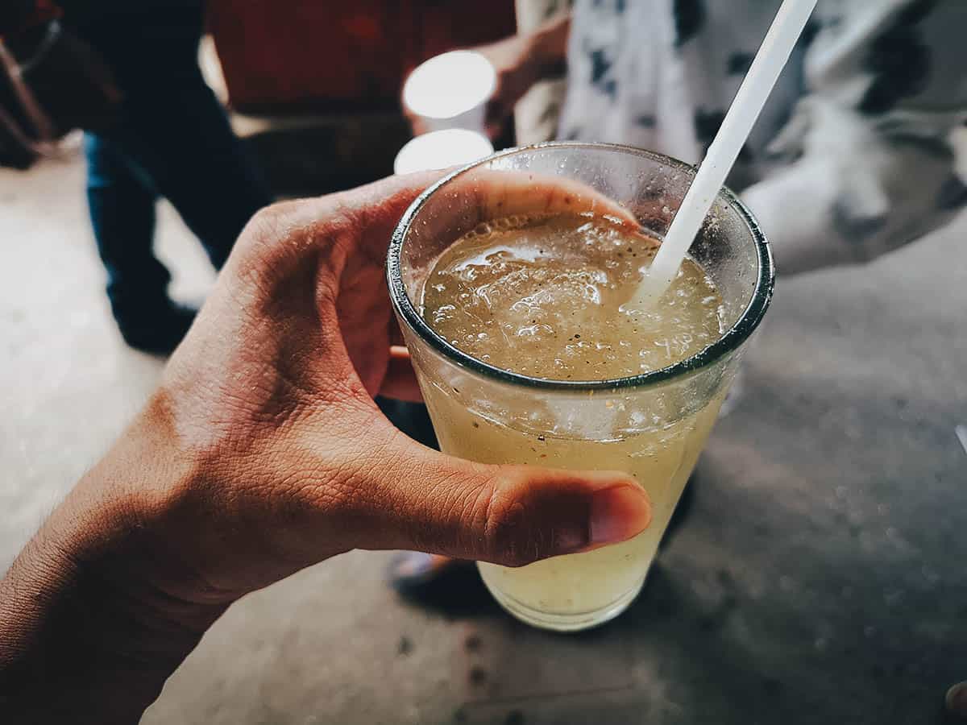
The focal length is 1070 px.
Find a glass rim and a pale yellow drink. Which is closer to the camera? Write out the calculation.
Glass rim: pixel (586, 385), depth ≈ 21.7 cm
Pale yellow drink: pixel (572, 339), depth ≈ 25.4 cm
Comparison: 21.7 < 25.4
Answer: glass rim
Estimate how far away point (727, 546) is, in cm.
36.1
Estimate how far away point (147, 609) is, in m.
0.27
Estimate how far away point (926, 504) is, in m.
0.37
